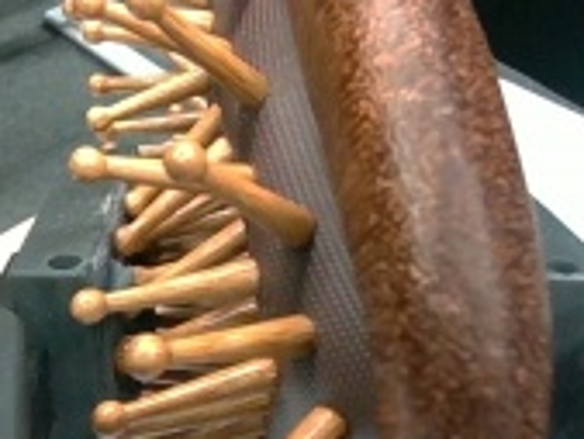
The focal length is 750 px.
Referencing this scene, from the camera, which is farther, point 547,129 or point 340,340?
point 547,129

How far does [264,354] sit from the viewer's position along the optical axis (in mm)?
82

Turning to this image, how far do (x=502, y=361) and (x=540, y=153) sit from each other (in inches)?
18.11

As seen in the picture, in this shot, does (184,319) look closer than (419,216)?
No

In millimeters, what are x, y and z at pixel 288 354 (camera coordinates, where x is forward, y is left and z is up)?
(81, 1, -15)

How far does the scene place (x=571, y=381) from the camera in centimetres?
8.9

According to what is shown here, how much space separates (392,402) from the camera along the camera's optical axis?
66mm

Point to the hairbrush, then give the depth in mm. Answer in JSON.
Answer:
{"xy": [395, 222], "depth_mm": 66}

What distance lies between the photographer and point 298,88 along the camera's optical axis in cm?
8.2

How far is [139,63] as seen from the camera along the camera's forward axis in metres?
1.702

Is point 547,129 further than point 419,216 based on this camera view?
Yes

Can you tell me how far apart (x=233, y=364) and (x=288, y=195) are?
2.0 cm

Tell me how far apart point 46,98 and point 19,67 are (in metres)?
0.163

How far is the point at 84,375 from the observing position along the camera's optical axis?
8.7 centimetres

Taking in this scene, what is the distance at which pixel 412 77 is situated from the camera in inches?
2.69

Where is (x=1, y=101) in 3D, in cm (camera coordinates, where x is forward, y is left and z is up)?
(167.8, 66.7, 27.0)

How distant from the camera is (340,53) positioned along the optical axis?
0.072 m

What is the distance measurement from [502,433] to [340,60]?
36mm
